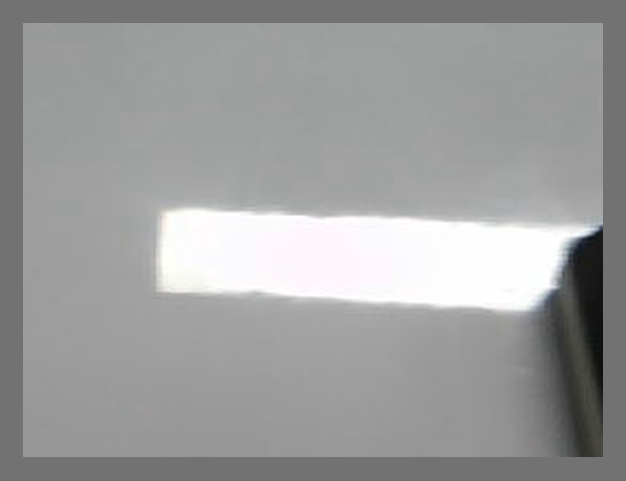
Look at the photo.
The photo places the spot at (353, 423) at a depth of 0.29 metres.
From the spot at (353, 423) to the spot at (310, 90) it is 0.11 metres.
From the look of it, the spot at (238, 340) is 0.30 metres from the camera.
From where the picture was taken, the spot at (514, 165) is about 0.33 metres away.
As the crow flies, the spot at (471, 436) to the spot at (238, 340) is 0.07 metres.
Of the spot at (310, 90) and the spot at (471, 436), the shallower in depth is the spot at (471, 436).
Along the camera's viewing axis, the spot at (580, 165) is 0.33 metres out.
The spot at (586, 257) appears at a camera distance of 0.28 metres.
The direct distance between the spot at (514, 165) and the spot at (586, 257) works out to 0.05 metres.
